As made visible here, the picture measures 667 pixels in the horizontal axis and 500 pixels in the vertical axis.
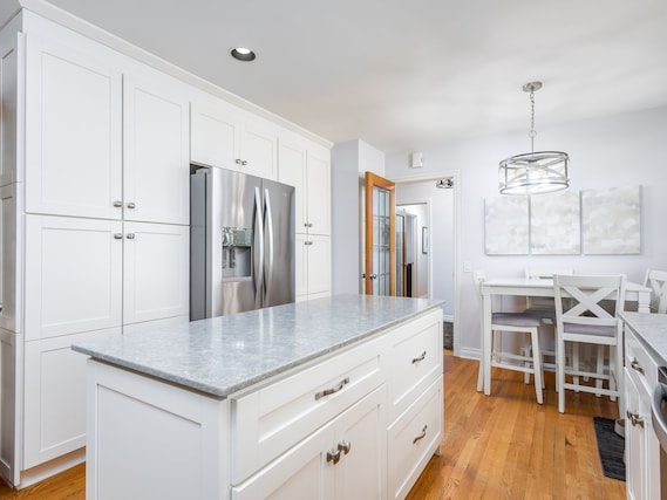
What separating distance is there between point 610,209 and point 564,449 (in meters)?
2.23

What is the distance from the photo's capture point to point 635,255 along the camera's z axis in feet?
10.4

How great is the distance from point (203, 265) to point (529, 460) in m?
2.28

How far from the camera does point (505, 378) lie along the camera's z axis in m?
3.37

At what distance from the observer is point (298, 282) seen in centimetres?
355

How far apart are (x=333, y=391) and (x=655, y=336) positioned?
1.09 metres

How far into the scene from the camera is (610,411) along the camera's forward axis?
2.63 metres

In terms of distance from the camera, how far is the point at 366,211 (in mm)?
3775

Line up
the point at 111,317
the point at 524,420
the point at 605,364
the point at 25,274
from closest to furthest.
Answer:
the point at 25,274 → the point at 111,317 → the point at 524,420 → the point at 605,364

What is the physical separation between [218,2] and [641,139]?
3.55m

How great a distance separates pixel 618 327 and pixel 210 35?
322 cm

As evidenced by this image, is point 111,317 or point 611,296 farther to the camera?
point 611,296

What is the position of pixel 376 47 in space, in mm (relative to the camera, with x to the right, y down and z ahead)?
(265, -1237, 2231)

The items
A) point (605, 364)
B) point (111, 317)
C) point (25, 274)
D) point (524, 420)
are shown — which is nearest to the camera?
point (25, 274)

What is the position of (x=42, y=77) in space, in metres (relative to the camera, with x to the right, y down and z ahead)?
(-1.44, -0.85, 1.83)

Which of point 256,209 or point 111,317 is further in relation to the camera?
point 256,209

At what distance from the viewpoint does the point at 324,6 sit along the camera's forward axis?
1.88m

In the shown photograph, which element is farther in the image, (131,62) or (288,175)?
(288,175)

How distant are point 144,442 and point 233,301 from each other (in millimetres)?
1682

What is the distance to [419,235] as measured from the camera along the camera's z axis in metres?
7.21

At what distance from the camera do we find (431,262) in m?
6.28

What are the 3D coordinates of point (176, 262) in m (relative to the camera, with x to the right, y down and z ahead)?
(-1.05, 0.09, 2.46)

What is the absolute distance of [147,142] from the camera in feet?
7.53
